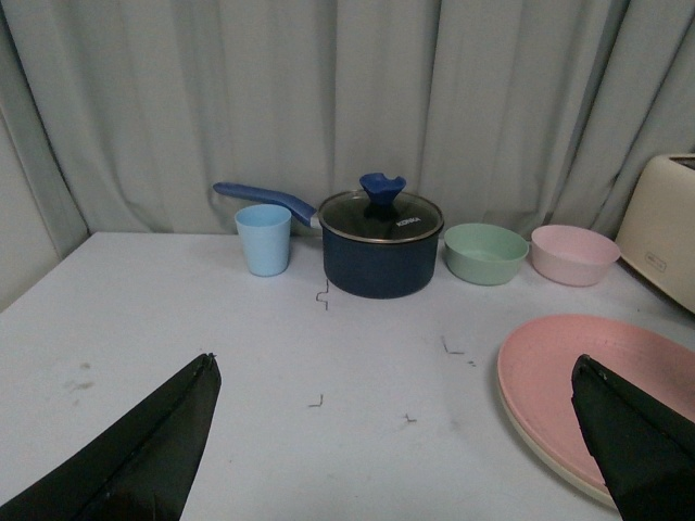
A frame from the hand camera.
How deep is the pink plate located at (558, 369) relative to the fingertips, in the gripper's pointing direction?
Approximately 25.9 cm.
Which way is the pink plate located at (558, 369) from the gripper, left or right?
Right.
